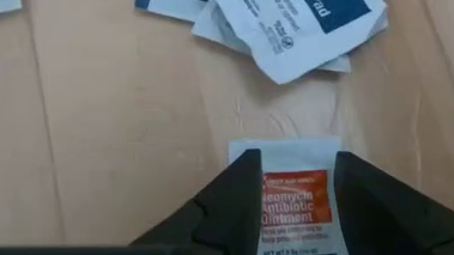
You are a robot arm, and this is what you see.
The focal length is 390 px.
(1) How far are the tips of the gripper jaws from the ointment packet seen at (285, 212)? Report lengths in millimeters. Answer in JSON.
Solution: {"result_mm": 14}
